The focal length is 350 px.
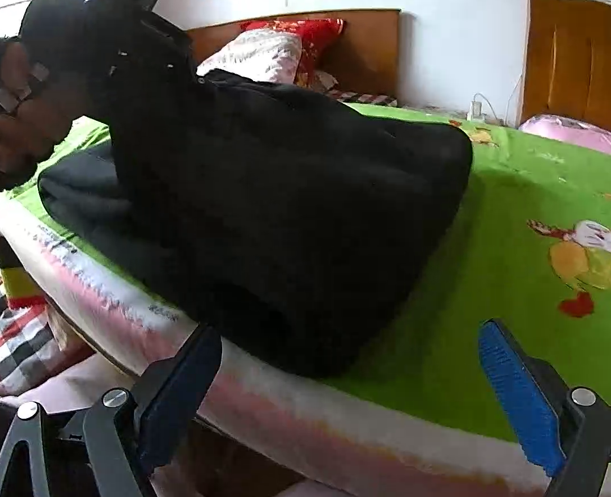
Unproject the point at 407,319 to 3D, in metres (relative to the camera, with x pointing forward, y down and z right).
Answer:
(0.169, 0.036, 0.051)

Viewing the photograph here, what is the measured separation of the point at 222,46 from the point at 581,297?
2208 millimetres

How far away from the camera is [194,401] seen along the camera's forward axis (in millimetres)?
93

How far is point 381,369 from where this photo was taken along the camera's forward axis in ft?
0.474

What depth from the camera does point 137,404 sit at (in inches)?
2.92

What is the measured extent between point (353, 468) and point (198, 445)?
209 mm

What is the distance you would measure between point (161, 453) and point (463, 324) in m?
0.148

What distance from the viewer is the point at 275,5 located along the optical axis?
161.6 centimetres

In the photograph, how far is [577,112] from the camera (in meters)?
1.059

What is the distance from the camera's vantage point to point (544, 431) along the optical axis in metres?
0.058

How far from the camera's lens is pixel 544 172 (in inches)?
13.17

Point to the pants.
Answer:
[293, 209]

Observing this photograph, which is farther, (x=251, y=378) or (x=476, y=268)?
(x=476, y=268)

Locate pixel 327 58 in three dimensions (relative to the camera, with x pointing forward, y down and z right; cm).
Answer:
(161.9, -97.4, 8.9)

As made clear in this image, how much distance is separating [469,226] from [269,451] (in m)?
0.202

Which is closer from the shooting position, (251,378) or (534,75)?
(251,378)

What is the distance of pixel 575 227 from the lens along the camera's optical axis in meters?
0.229

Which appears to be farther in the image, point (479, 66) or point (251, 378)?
point (479, 66)
